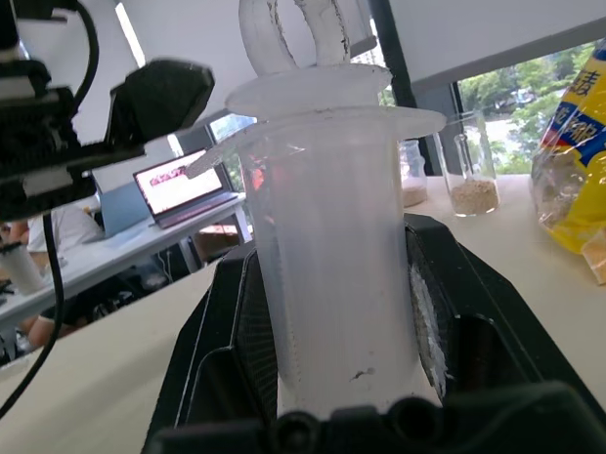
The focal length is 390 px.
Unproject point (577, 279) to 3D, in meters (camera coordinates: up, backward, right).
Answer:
(-0.037, -0.275, 0.194)

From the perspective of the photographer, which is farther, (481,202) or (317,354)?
(481,202)

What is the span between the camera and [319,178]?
73mm

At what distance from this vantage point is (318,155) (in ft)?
0.237

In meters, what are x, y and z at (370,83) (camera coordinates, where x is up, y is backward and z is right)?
(0.028, -0.077, 0.013)

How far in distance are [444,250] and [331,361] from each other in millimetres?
32

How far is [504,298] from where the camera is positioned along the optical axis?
64 millimetres

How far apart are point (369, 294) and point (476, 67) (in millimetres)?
763

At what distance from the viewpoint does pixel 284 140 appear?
7.3cm

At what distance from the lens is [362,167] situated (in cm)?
7.4

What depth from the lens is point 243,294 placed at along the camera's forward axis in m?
0.073

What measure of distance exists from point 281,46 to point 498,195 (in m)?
0.444

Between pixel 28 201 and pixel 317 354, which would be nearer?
pixel 317 354

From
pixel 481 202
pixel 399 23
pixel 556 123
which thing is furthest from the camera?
pixel 399 23

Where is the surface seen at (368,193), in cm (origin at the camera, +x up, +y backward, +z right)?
(0.6, -7.5, 1.3)

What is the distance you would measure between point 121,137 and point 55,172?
35 millimetres

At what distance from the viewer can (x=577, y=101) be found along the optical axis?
0.295 meters

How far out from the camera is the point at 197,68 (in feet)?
0.466

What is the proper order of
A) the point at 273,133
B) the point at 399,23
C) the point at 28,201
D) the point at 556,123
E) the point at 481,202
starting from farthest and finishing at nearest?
the point at 399,23 → the point at 481,202 → the point at 556,123 → the point at 28,201 → the point at 273,133

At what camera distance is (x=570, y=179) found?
0.298m

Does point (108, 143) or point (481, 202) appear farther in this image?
point (481, 202)

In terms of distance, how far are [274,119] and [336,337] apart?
0.149 feet
